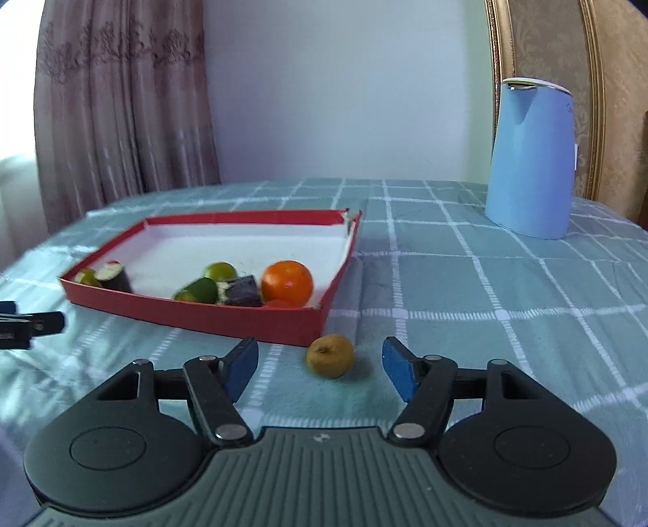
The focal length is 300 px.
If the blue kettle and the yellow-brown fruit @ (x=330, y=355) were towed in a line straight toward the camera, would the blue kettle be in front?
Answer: no
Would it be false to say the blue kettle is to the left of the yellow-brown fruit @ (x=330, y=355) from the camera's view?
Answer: yes
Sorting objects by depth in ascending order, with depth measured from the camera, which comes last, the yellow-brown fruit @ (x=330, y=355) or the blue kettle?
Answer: the blue kettle
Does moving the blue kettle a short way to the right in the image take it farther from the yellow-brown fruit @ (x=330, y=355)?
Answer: yes
